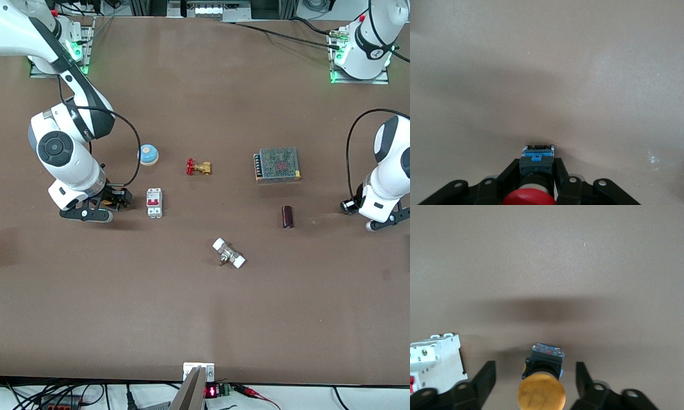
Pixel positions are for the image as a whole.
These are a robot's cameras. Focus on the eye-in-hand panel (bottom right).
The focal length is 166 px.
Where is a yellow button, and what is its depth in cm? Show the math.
Location: (540, 393)
Opposite edges: (517, 391), (564, 391)
Size in the image = 564 - 517 = 47 px
True size ~ 3.7 cm
Depth = focal length * true size / size in the image = 166 * 3.7 / 47 = 13.1 cm
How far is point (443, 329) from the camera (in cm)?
20.4
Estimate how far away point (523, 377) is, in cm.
16.4
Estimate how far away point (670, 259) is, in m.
0.180
